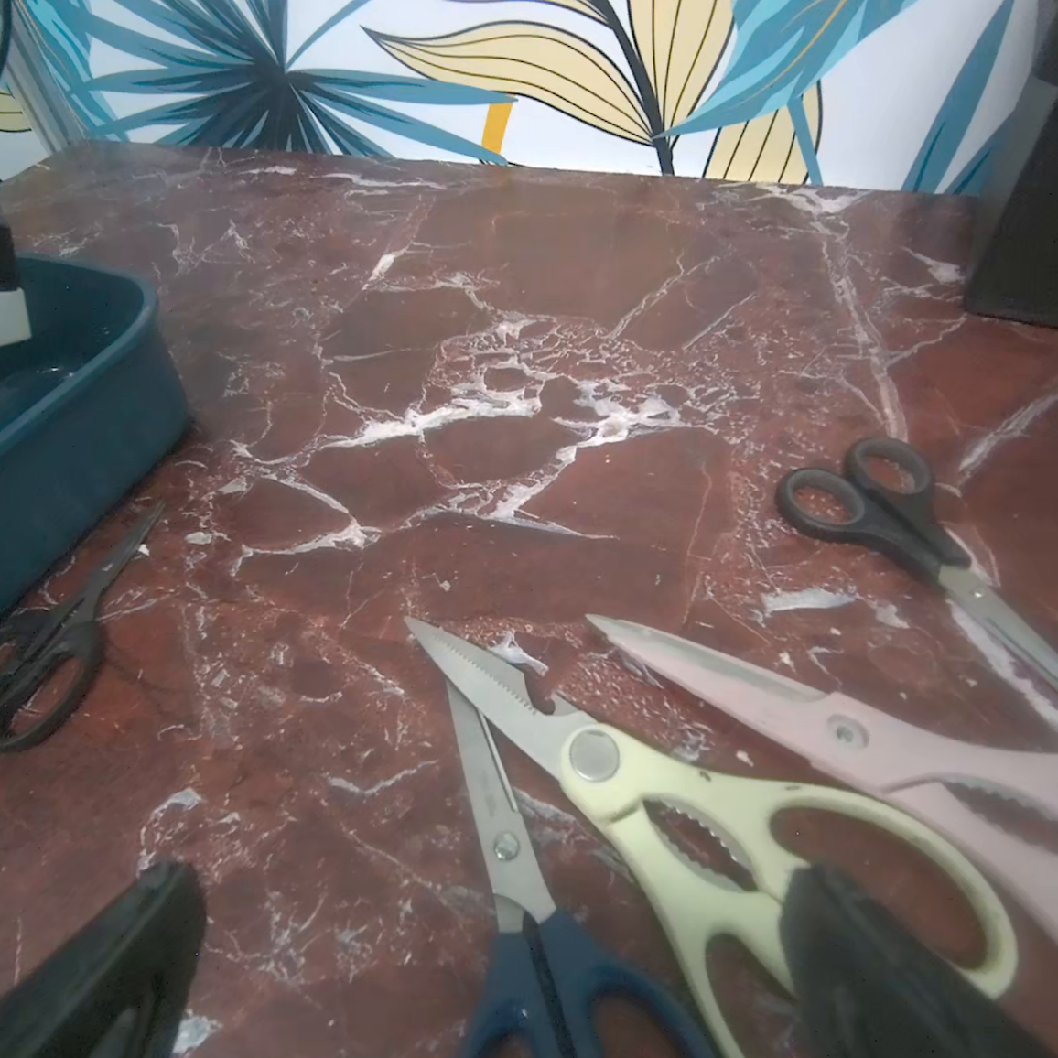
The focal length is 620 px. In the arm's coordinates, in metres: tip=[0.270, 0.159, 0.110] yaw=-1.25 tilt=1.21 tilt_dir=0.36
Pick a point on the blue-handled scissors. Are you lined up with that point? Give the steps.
Blue-handled scissors: pixel (554, 970)
Spot straight below the gripper: (519, 999)
Offset right in the image ≈ 0.009 m
Offset up in the image ≈ 0.005 m
Image right, in the arm's axes = (cos(yaw), sin(yaw)) = (cos(-1.25), sin(-1.25)) = (0.315, -0.949)
Image up, in the arm's axes = (-sin(yaw), cos(yaw)) = (0.949, 0.315)
Move = offset right × image right + offset up × image up = 0.009 × (0.315, -0.949) + 0.005 × (0.949, 0.315) = (0.008, -0.007) m
Goal = tip + move = (0.270, 0.159) + (0.008, -0.007) = (0.278, 0.152) m
Distance to move = √(0.008² + (-0.007)²) = 0.011 m
Lined up (within 0.02 m)? 0.011 < 0.02, so yes
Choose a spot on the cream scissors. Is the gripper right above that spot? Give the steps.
Cream scissors: pixel (609, 771)
Spot straight below the gripper: (519, 999)
Offset right in the image ≈ 0.029 m
Offset up in the image ≈ 0.053 m
Image right, in the arm's axes = (cos(yaw), sin(yaw)) = (cos(-1.25), sin(-1.25)) = (0.315, -0.949)
Image up, in the arm's axes = (-sin(yaw), cos(yaw)) = (0.949, 0.315)
Move = offset right × image right + offset up × image up = 0.029 × (0.315, -0.949) + 0.053 × (0.949, 0.315) = (0.059, -0.011) m
Goal = tip + move = (0.270, 0.159) + (0.059, -0.011) = (0.329, 0.148) m
Distance to move = √(0.059² + (-0.011)²) = 0.060 m
Lined up (within 0.02 m)? 0.060 ≥ 0.02, so no
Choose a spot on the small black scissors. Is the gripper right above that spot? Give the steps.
Small black scissors: pixel (36, 642)
Spot straight below the gripper: (519, 999)
Offset right in the image ≈ -0.196 m
Offset up in the image ≈ 0.114 m
Image right, in the arm's axes = (cos(yaw), sin(yaw)) = (cos(-1.25), sin(-1.25)) = (0.315, -0.949)
Image up, in the arm's axes = (-sin(yaw), cos(yaw)) = (0.949, 0.315)
Move = offset right × image right + offset up × image up = -0.196 × (0.315, -0.949) + 0.114 × (0.949, 0.315) = (0.046, 0.222) m
Goal = tip + move = (0.270, 0.159) + (0.046, 0.222) = (0.316, 0.381) m
Distance to move = √(0.046² + 0.222²) = 0.227 m
Lined up (within 0.02 m)? 0.227 ≥ 0.02, so no
